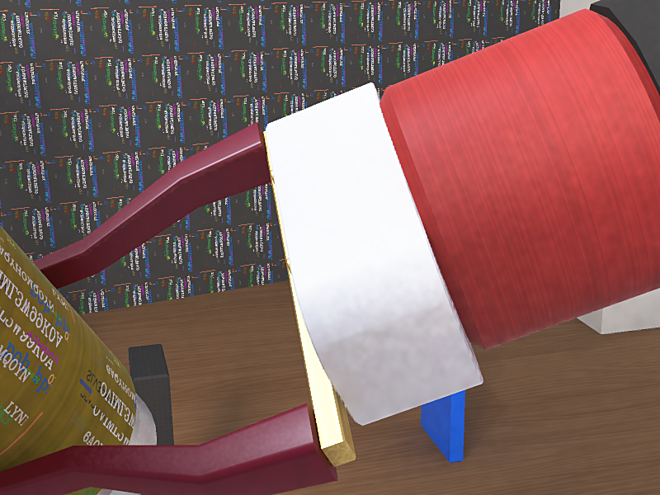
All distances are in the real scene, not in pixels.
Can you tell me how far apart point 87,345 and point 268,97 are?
3.27 meters

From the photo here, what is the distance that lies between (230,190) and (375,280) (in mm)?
95

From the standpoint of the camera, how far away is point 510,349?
299.3 centimetres

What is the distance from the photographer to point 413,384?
0.690 feet

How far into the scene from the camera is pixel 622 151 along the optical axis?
197 mm

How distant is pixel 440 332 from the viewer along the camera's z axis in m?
0.20

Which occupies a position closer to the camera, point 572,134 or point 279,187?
point 572,134

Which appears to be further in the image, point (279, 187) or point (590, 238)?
point (279, 187)

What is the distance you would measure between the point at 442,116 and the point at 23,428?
0.13 metres

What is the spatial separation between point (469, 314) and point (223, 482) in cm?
6.7

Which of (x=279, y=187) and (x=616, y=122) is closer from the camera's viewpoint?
(x=616, y=122)

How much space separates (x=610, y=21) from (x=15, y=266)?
15.6cm

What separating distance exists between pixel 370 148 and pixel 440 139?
0.087 feet

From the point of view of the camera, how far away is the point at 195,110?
3.35 meters

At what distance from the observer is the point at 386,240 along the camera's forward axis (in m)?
0.20

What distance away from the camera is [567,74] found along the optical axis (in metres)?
0.20

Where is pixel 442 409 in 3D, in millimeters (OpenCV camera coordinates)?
(285, 410, 2316)

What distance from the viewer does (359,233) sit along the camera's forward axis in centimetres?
20.9

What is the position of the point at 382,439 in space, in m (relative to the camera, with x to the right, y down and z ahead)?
(0.139, 0.508, 2.427)

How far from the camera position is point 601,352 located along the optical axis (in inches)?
116.45

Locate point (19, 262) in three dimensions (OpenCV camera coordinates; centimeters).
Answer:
(-7.9, 0.4, 23.2)
